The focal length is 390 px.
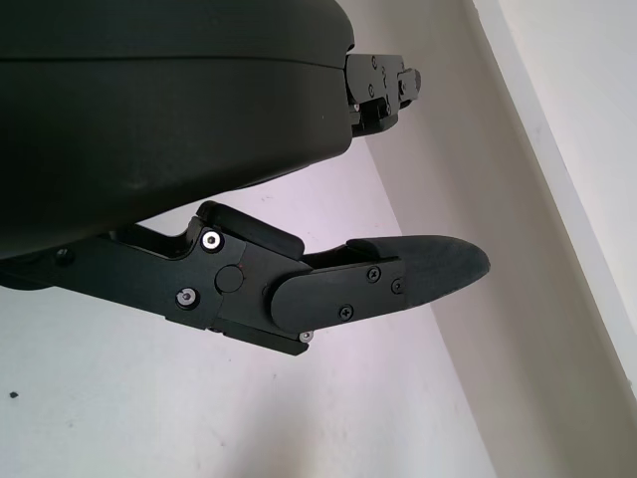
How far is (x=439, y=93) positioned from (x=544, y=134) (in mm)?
115

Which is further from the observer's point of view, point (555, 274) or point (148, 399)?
point (555, 274)

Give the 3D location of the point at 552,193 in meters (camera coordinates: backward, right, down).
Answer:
(-0.386, 0.235, -0.042)

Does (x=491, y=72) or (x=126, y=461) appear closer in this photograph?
(x=126, y=461)

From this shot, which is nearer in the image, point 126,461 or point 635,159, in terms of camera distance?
point 126,461

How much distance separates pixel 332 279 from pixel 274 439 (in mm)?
153

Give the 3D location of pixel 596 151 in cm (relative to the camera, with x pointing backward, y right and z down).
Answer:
(-39.7, 28.7, -8.6)

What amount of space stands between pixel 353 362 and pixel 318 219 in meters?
0.115

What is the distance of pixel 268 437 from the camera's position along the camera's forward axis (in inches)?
7.87

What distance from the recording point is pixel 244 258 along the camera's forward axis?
0.082 meters

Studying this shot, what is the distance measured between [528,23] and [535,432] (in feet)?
1.506

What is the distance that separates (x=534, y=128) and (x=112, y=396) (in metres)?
0.409

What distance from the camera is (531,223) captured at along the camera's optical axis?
0.414 metres

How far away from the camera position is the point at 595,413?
44.0 cm

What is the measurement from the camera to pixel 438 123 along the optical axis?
16.91 inches

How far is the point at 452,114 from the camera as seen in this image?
0.424 metres

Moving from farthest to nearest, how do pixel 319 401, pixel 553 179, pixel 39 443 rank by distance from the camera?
pixel 553 179 > pixel 319 401 > pixel 39 443

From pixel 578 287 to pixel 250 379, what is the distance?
0.376 meters

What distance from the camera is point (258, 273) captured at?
83 mm

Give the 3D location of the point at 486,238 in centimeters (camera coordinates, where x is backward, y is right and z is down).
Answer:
(-43.0, 18.6, 0.3)

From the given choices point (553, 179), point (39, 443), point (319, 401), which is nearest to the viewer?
point (39, 443)

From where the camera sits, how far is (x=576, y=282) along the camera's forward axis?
0.411 metres

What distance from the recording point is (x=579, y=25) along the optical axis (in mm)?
383
